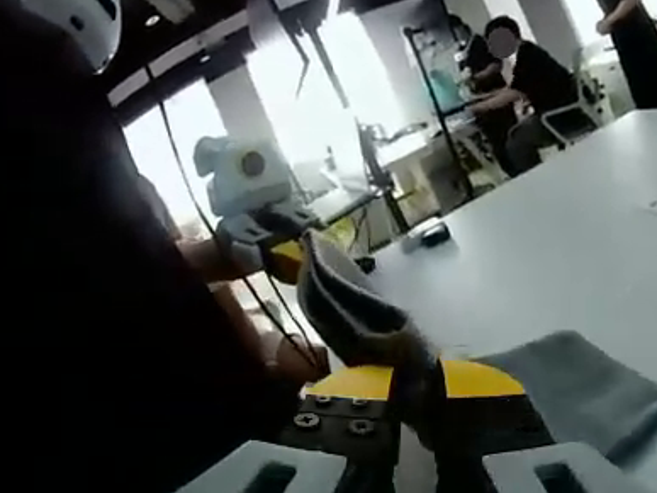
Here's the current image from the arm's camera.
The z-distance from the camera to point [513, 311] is 43.7 centimeters.
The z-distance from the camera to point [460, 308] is 51.6 centimeters.
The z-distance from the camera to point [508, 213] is 71.1 centimeters.
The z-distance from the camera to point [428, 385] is 10.3 centimeters.
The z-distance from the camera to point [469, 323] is 47.1 centimeters.
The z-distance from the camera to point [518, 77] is 189.4 centimeters.
